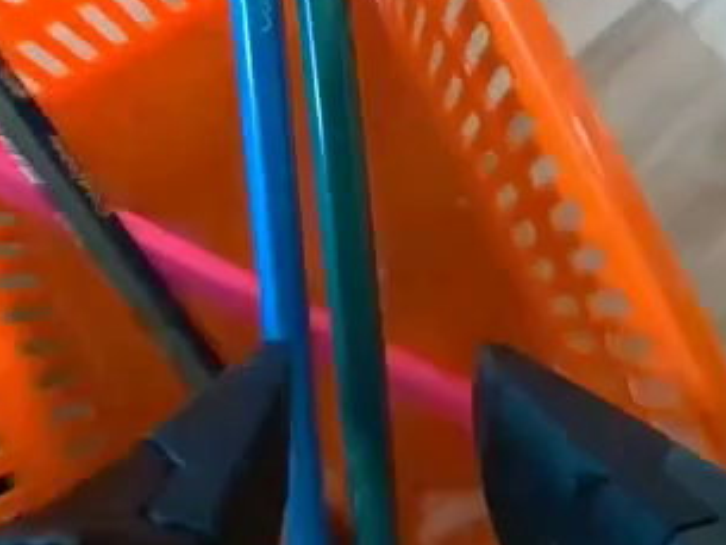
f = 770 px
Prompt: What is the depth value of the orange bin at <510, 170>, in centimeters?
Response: Roughly 12.9 cm.

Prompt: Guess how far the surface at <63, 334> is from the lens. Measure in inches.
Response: Roughly 6.1 in from the viewpoint.

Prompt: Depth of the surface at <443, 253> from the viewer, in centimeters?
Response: The surface at <443, 253> sits about 15.4 cm away.

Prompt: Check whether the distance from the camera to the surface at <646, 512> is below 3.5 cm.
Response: nope

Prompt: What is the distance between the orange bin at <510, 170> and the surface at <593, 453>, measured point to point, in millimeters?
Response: It's about 65 mm.

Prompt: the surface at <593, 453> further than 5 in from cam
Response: nope

